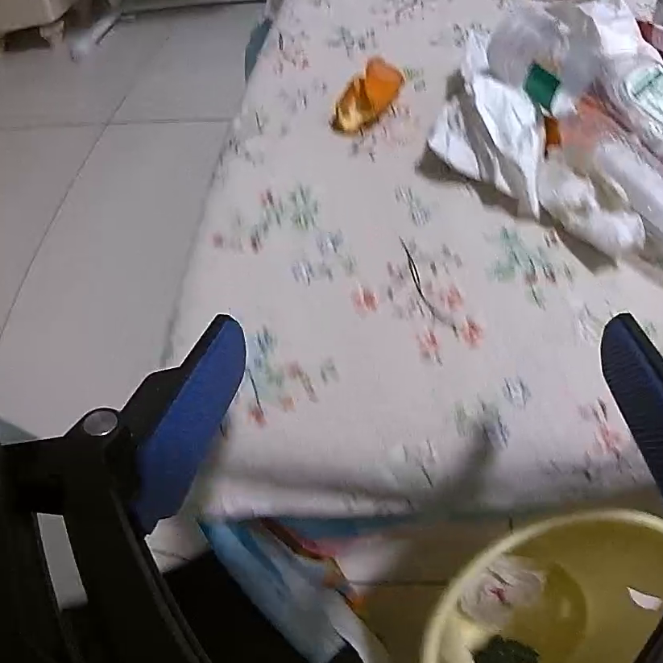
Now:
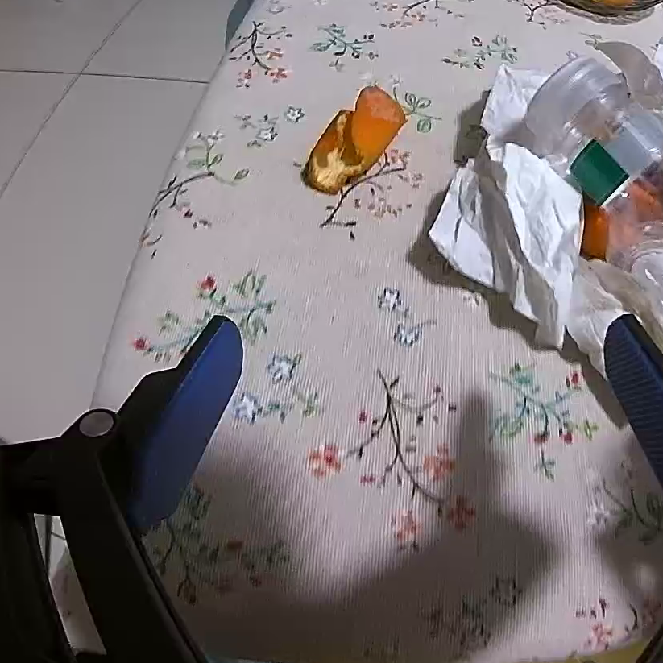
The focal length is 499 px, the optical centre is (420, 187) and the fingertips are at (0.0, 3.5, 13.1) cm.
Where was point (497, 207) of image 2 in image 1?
[473, 119]
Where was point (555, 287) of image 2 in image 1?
[522, 165]
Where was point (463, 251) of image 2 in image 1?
[454, 154]
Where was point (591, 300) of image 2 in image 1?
[554, 179]
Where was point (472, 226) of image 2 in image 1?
[459, 138]
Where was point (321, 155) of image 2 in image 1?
[343, 108]
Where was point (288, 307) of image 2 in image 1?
[329, 206]
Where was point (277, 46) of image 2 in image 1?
[299, 46]
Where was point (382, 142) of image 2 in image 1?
[388, 97]
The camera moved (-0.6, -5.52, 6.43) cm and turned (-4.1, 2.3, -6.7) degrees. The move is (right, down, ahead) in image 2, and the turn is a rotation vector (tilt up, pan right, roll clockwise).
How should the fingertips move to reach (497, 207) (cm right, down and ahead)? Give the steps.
Match in image 1: (473, 119)
Lens distortion: small
With the camera's turn undone = (473, 119) rotated by (4.1, -2.3, 6.7) degrees = (463, 88)
Parallax in y = 88 − 207 = -119 px
Pixels from centre = 88 − 187 = -99 px
Depth = (focal length × move down − pixels from centre × move ahead) ÷ parallax = (499 × (-5.52) − (-99) × 6.43) ÷ (-119) = (-2754.48 − (-636.57)) ÷ (-119) = -2117.91 ÷ (-119) = 17.8 cm
Right of the camera = (x − centre x) × depth ÷ focal length = (497 − 420) × 17.8 ÷ 499 = 2.7 cm
Down from the camera = (y − centre y) × depth ÷ focal length = (207 − 187) × 17.8 ÷ 499 = 0.7 cm
Offset = (right, down, depth) − fingertips = (2.7, 0.7, 17.8) − (0.0, 3.5, 13.1) = (2.7, -2.8, 4.7) cm
Is that point where the fingertips would close? no
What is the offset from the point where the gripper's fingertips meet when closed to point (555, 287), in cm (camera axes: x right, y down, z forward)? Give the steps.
Match in image 1: (522, 165)
Lens distortion: small
With the camera's turn undone = (522, 165) rotated by (4.1, -2.3, 6.7) degrees = (506, 140)
Parallax in y = 140 − 287 = -147 px
Pixels from centre = 140 − 187 = -47 px
Depth = (focal length × move down − pixels from centre × move ahead) ÷ parallax = (499 × (-5.52) − (-47) × 6.43) ÷ (-147) = (-2754.48 − (-302.21)) ÷ (-147) = -2452.27 ÷ (-147) = 16.7 cm
Right of the camera ≈ 4.7 cm
Down from the camera ≈ 3.5 cm
Offset = (right, down, depth) − fingertips = (4.7, 3.5, 16.7) − (0.0, 3.5, 13.1) = (4.7, 0.0, 3.6) cm
Is that point where the fingertips would close? no
